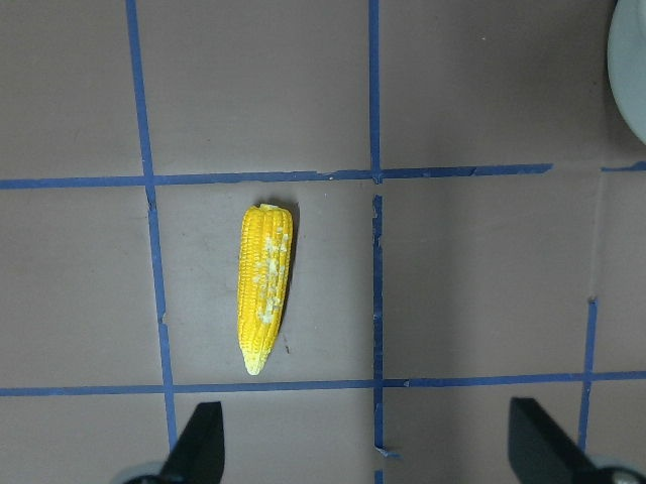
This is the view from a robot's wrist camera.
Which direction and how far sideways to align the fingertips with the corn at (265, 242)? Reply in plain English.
The horizontal offset in the image from the tool tip to the corn is 0.074m left.
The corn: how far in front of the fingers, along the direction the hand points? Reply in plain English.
Along the tool axis, the corn sits beyond the tool tip by 0.306m.
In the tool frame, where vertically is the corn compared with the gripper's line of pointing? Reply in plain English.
In the wrist view, the vertical jog that puts the tool tip in line with the corn is 0.024m up.
